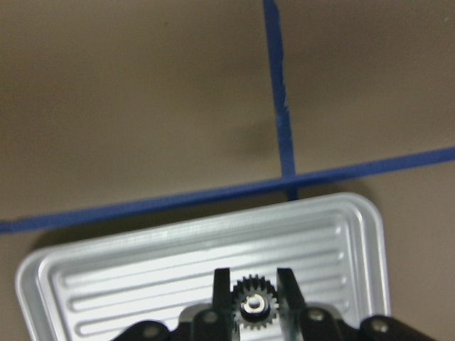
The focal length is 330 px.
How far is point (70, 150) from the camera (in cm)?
22.9
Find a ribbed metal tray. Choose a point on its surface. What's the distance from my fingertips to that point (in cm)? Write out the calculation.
Where the fingertips would meet: pixel (254, 291), depth ≈ 16.0 cm
Ribbed metal tray: pixel (82, 290), depth ≈ 24.2 cm
Forward = object depth - fingertip depth = 24.2 - 16.0 = 8.2 cm
Right of the fingertips ≈ -12.1 cm
Down from the fingertips ≈ 3.1 cm
Distance = √(forward² + right² + down²) = √(8.2² + (-12.1)² + 3.1²) = 14.9 cm
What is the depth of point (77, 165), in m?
0.231
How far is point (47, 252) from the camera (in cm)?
23.3
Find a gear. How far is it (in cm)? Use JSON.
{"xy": [254, 302], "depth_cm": 15.1}
